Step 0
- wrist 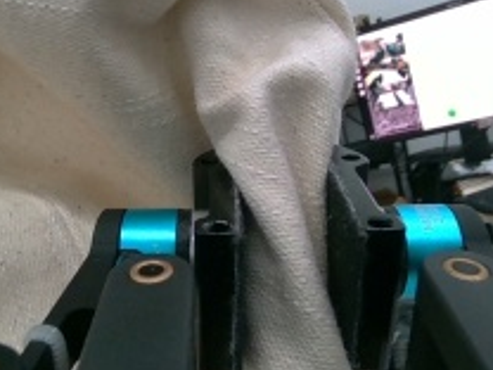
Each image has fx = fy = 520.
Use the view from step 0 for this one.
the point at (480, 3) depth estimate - 145 cm
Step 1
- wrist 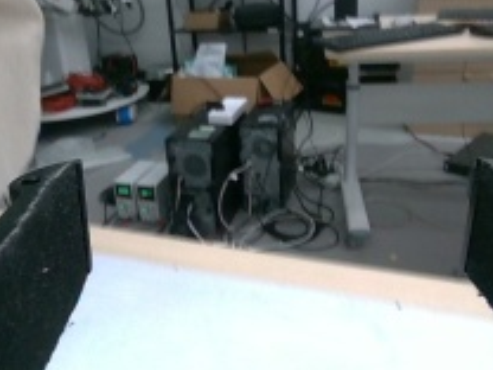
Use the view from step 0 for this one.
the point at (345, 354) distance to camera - 9 cm
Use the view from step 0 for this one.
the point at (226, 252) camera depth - 8 cm
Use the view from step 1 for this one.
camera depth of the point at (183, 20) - 323 cm
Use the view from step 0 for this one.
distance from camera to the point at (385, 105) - 162 cm
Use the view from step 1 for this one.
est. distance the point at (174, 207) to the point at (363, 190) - 81 cm
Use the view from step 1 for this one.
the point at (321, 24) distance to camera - 173 cm
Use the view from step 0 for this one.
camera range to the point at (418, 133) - 161 cm
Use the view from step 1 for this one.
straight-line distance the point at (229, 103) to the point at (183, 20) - 154 cm
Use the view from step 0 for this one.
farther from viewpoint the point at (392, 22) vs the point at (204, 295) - The point at (392, 22)
